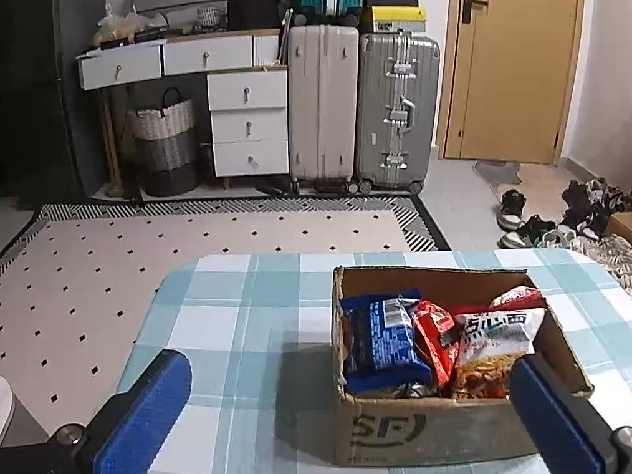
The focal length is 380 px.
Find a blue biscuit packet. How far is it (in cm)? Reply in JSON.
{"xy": [383, 359], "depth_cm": 31.4}
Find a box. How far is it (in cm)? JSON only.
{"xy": [376, 430], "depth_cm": 30.1}
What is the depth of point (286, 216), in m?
1.932
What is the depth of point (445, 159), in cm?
275.4
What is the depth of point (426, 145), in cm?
216.3
